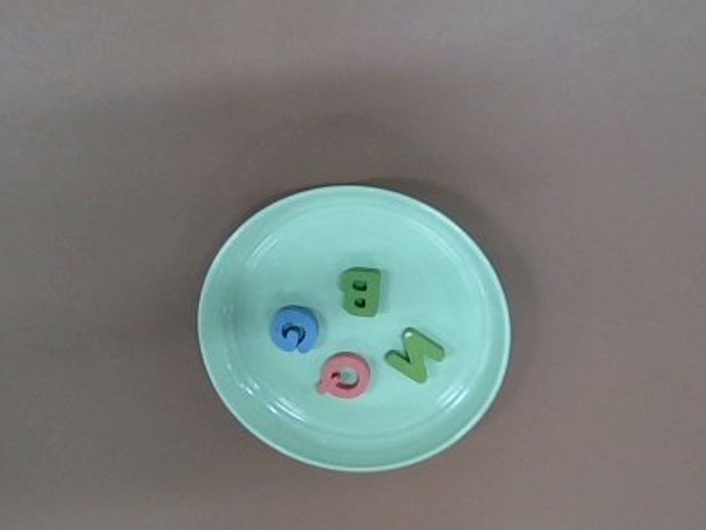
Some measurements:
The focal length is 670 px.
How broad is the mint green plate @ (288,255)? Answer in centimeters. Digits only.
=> 19.7
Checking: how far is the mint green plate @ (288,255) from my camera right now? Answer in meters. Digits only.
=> 0.429
